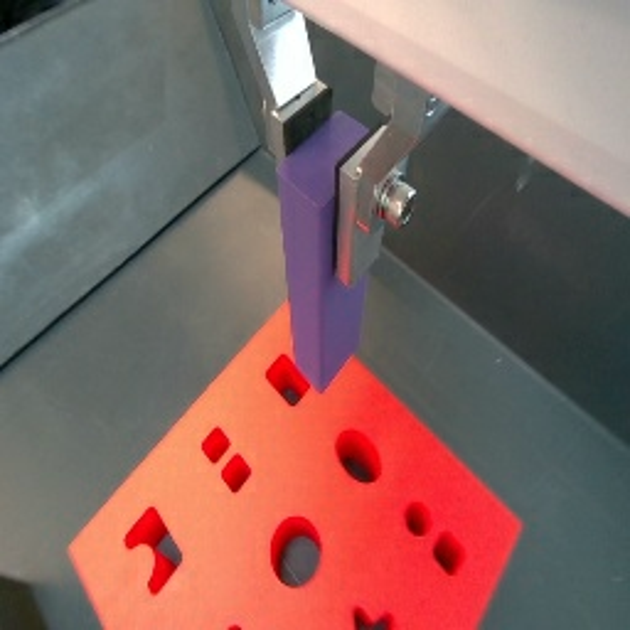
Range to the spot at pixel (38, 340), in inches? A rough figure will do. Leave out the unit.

16

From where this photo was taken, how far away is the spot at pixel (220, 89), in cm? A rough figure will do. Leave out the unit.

50

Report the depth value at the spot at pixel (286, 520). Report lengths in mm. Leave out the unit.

277

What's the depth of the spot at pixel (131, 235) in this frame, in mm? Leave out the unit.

454

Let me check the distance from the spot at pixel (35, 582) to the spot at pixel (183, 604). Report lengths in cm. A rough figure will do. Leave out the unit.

15

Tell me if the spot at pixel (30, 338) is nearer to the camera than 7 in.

no

